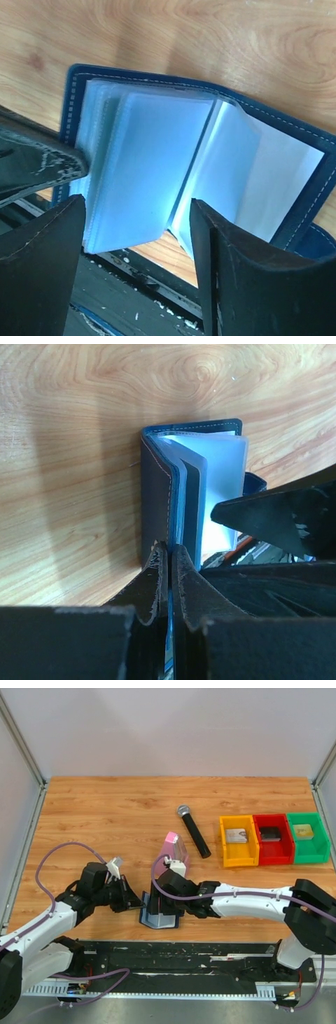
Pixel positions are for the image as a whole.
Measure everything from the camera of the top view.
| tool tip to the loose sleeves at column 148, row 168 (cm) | 2 |
